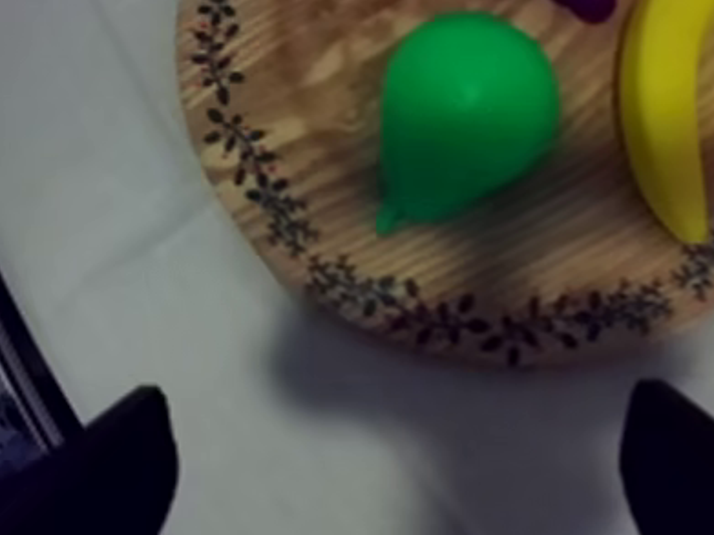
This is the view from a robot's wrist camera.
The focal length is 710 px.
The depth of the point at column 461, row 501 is 279mm.
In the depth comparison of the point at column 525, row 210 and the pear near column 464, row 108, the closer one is the pear near column 464, row 108.
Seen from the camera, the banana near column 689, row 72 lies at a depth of 232mm.
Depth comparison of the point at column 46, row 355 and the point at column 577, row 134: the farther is the point at column 46, row 355.
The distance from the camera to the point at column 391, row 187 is 261mm.
